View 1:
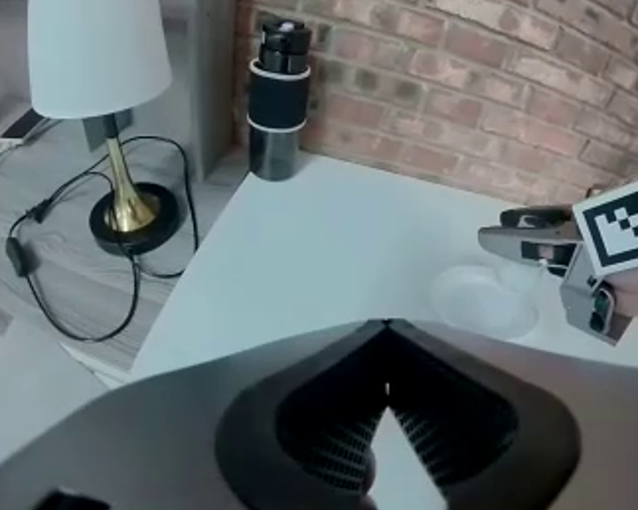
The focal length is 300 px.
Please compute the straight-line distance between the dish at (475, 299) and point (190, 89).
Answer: about 51.2 cm
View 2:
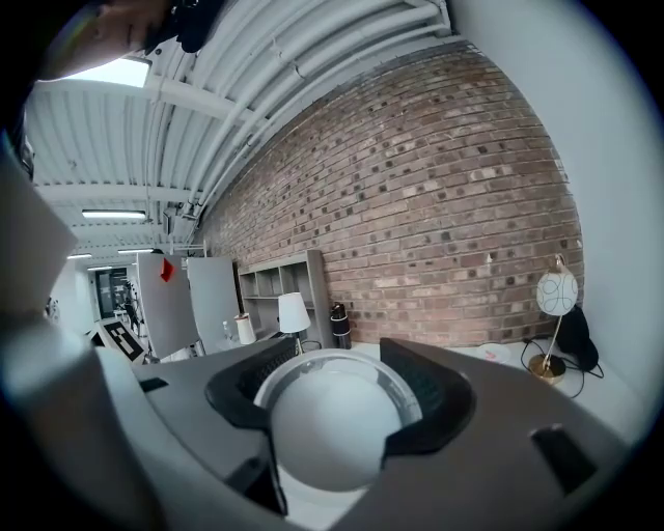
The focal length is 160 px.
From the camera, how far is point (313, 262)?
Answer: about 89.4 cm
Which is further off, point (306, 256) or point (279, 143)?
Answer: point (279, 143)
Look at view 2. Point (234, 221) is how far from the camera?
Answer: about 167.6 cm
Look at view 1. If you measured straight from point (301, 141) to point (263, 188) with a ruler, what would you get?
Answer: about 14.6 cm
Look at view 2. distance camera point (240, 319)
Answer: about 101.9 cm
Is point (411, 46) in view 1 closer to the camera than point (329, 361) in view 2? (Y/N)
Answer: N
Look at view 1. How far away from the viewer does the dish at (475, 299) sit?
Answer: about 39.2 cm
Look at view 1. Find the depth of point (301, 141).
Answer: about 56.8 cm
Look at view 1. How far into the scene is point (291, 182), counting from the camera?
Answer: about 51.5 cm
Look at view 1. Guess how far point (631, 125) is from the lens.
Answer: about 36.3 cm
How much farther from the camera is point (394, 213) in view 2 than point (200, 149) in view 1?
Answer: 24.3 cm
